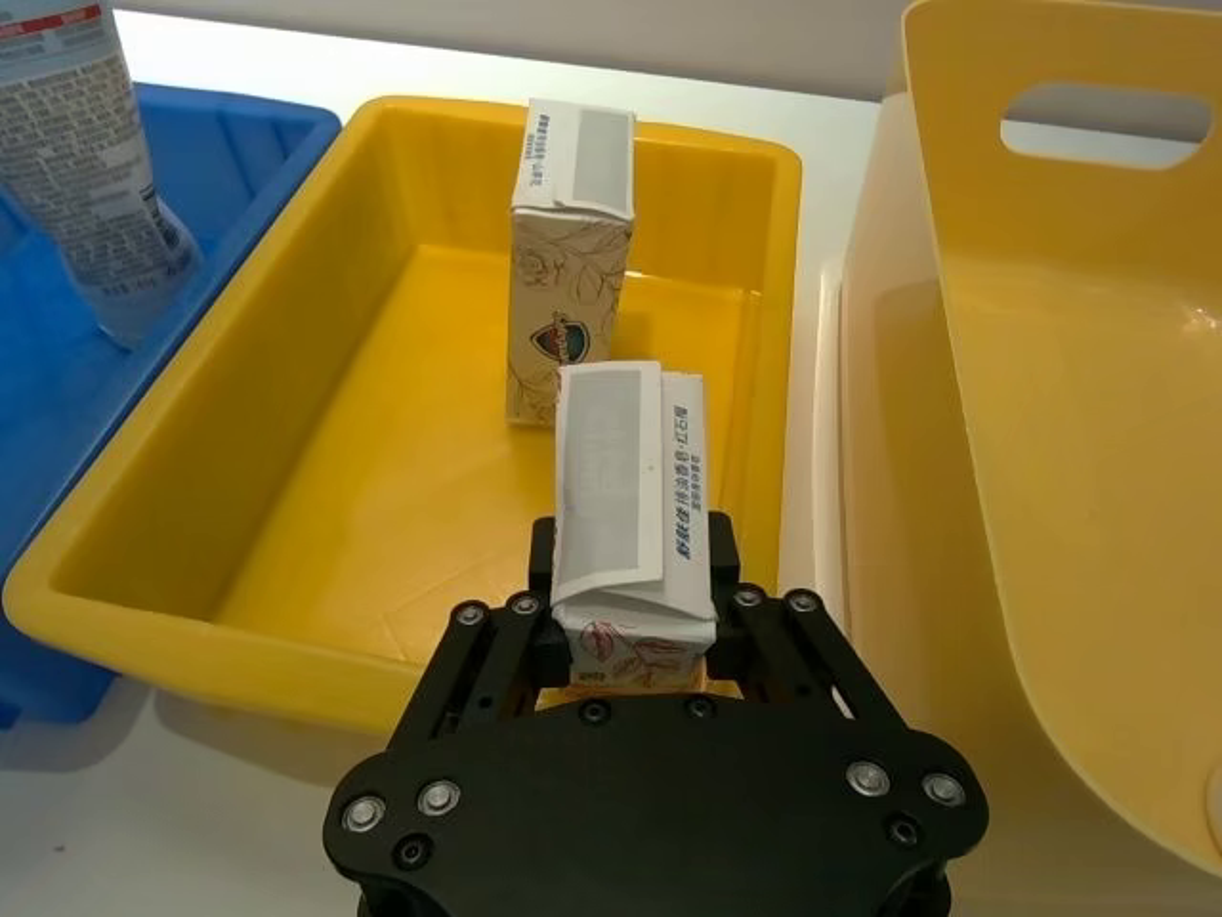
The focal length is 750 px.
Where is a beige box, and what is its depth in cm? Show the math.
Location: (575, 172)
Opposite edges: (512, 261), (625, 265)
Size in pixels = √((625 − 512)² + (265 − 261)²) = 113 px
Actual size ≈ 3.2 cm
Distance = focal length × actual size / size in pixels = 750 × 3.2 / 113 = 21.2 cm
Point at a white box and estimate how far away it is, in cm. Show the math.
Location: (634, 612)
Opposite edges: (558, 525), (707, 525)
Size in pixels = 707 − 558 = 149 px
Actual size ≈ 3.1 cm
Distance = focal length × actual size / size in pixels = 750 × 3.1 / 149 = 15.6 cm
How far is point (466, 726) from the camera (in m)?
0.131
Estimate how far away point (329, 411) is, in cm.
27.9
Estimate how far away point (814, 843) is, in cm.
9.8
